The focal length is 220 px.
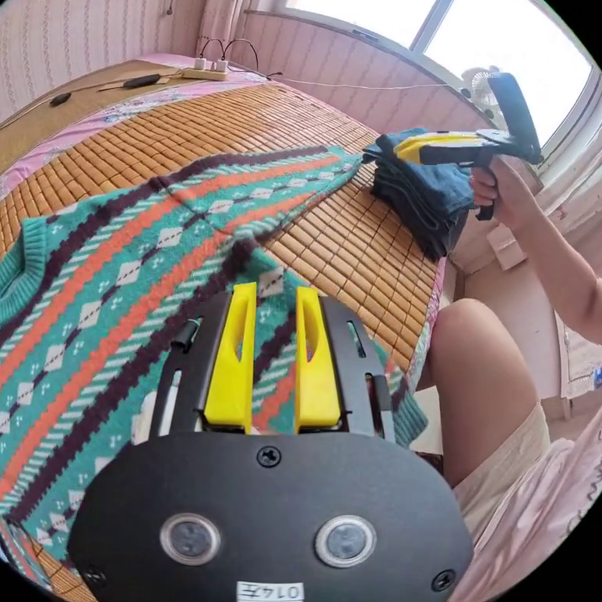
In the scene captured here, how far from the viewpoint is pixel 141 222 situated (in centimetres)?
24.7

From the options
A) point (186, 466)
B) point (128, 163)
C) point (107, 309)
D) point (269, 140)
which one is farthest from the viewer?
point (269, 140)

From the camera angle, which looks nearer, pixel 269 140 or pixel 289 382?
pixel 289 382

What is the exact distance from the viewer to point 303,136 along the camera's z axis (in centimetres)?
52.2

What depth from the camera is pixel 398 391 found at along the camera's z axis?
28.3 centimetres

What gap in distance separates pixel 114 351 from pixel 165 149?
1.413 feet

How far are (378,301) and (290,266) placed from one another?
161mm

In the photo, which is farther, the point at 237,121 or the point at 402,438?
the point at 237,121

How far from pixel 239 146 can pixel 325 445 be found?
558mm

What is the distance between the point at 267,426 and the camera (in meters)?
0.22

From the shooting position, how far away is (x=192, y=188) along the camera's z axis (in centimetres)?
29.2

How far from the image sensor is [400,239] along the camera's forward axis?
449 millimetres

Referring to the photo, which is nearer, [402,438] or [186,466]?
[186,466]

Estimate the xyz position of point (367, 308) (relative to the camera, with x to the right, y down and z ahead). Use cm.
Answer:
(10.7, 1.3, 34.7)

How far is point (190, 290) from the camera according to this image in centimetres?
24.4

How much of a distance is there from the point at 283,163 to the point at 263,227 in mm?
201

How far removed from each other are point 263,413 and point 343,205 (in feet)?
1.34

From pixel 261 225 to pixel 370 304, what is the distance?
21.4 cm

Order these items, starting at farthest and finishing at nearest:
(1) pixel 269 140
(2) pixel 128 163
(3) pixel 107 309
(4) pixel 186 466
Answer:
(1) pixel 269 140 > (2) pixel 128 163 > (3) pixel 107 309 > (4) pixel 186 466

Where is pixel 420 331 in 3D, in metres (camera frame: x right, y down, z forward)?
(0.219, 0.057, 0.370)

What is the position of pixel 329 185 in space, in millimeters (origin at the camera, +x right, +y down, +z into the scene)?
(64, -242, 422)

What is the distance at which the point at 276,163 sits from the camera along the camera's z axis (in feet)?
1.31

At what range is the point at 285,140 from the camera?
1.589ft
